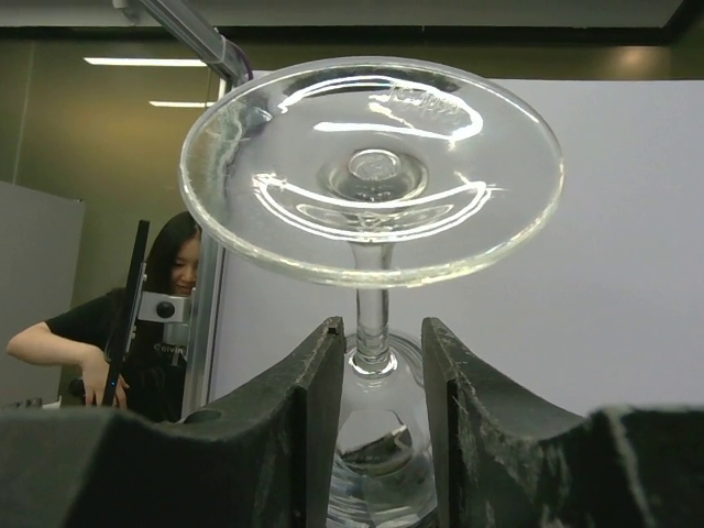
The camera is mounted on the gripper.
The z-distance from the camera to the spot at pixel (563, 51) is 210.8 cm.
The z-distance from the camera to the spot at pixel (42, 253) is 230.5 cm.
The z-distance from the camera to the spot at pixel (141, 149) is 247.9 cm.
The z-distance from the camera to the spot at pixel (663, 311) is 54.0 cm.
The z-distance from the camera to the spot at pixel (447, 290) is 60.5 cm.
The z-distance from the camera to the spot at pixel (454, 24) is 216.4 cm.
